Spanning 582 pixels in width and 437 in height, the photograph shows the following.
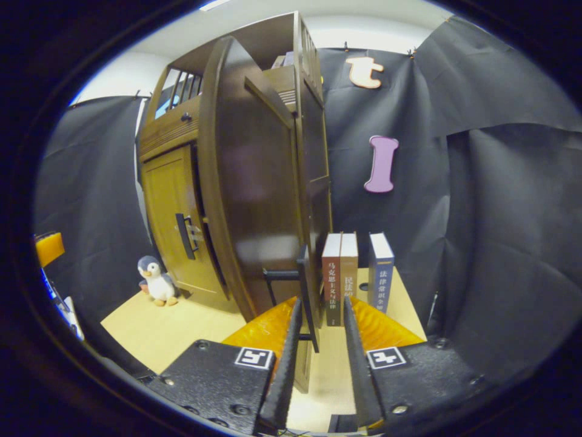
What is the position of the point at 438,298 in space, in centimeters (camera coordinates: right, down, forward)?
(80.9, 51.9, 76.2)

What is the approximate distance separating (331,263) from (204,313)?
53.5 cm

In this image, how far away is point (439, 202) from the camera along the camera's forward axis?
0.756m

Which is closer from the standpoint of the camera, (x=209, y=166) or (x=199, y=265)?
(x=209, y=166)

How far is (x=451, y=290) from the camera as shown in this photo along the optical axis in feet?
2.103

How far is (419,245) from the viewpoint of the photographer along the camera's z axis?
0.833 meters

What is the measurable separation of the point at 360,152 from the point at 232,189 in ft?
2.765

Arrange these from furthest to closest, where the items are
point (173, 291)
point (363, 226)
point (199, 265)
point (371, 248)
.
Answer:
1. point (363, 226)
2. point (173, 291)
3. point (199, 265)
4. point (371, 248)

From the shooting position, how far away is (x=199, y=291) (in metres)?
0.583

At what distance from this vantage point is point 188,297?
0.683 metres

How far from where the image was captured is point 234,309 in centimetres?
61.4

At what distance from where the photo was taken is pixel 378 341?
2.69 inches

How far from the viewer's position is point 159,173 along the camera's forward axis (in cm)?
47.7

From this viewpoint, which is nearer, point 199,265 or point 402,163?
point 199,265

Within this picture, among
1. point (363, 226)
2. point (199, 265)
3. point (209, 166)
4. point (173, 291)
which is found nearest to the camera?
point (209, 166)

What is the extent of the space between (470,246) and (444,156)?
20.73 inches

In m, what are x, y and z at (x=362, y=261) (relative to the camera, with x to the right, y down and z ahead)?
(0.364, 0.254, 0.919)

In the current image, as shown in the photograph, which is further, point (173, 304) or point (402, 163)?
point (402, 163)

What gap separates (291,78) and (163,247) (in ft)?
2.222

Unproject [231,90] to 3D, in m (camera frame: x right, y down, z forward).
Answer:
(-0.045, -0.097, 0.099)

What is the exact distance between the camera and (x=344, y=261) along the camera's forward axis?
0.401 m

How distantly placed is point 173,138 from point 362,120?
79.1 centimetres

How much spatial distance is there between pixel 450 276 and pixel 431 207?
41.5 centimetres
